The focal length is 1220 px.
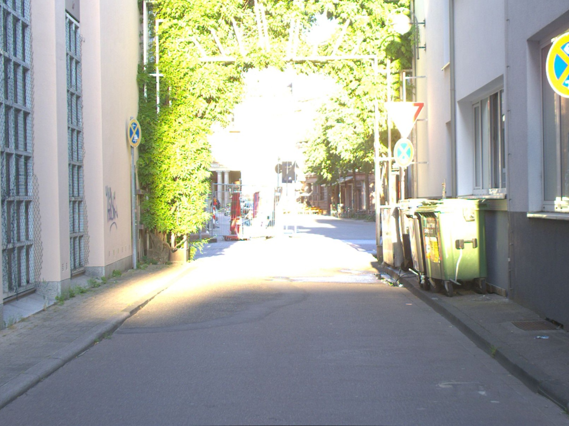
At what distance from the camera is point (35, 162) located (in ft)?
54.9

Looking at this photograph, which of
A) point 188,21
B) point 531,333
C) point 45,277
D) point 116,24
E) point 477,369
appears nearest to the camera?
point 477,369

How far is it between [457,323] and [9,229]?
17.9 ft

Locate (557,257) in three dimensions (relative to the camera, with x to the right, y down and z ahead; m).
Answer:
(2.96, 0.48, 13.19)

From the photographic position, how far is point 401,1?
27839 millimetres

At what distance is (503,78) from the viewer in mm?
16862

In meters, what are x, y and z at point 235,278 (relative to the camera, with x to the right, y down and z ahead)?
(-0.90, 1.20, 22.47)

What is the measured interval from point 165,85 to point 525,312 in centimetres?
1496

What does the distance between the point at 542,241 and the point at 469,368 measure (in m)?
3.60

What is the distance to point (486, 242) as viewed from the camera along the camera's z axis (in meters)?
16.8

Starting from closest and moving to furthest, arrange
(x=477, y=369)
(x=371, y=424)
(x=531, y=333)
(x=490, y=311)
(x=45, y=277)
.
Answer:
(x=371, y=424)
(x=477, y=369)
(x=531, y=333)
(x=490, y=311)
(x=45, y=277)

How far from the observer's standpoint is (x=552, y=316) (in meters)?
13.7

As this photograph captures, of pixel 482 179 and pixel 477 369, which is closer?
pixel 477 369

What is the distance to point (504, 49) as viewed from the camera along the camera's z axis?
55.0 ft

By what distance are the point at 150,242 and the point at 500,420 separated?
19063 millimetres

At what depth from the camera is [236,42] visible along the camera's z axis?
27.8 metres

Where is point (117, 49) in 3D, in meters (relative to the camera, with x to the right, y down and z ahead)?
(-3.04, -2.97, 22.19)

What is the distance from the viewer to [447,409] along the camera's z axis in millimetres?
8774

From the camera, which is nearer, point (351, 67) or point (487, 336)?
point (487, 336)

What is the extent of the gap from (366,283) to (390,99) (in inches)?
278

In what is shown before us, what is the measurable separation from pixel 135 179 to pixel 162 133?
9.27 feet

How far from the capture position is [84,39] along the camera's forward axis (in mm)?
20738

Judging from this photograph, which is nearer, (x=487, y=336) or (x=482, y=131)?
(x=487, y=336)
